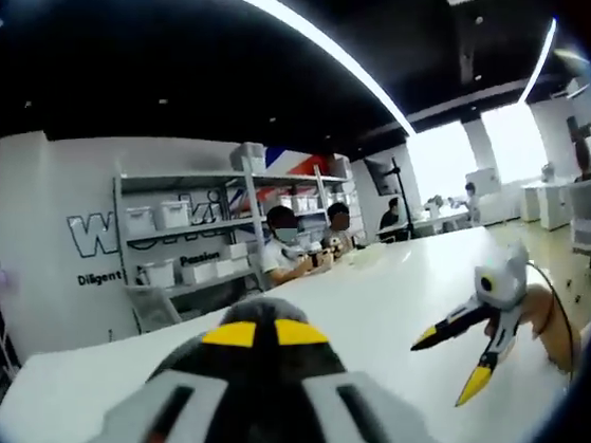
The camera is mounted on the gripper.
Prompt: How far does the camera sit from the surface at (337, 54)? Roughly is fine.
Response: Maybe 71 inches.

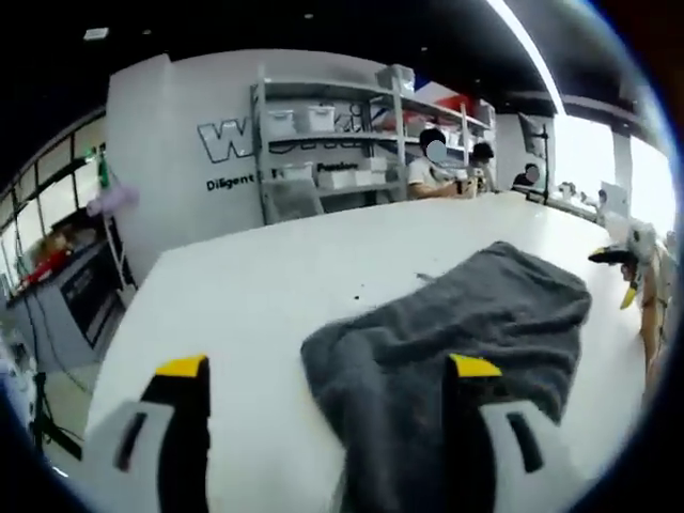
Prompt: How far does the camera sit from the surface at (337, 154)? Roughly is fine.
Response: Maybe 103 inches.

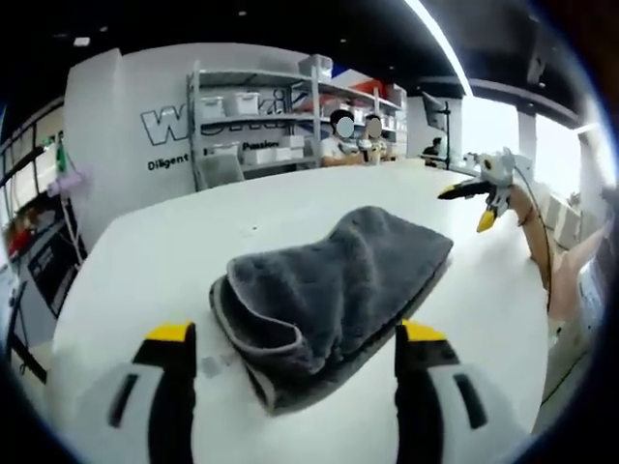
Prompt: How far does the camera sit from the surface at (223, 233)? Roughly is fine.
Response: Maybe 17 inches.

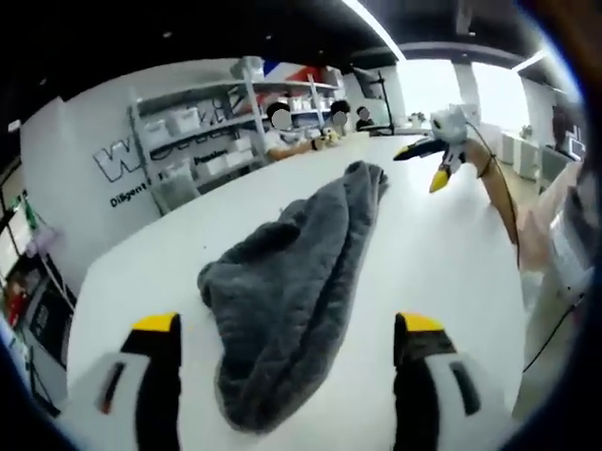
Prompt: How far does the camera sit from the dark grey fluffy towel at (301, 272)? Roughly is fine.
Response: Maybe 10 inches.

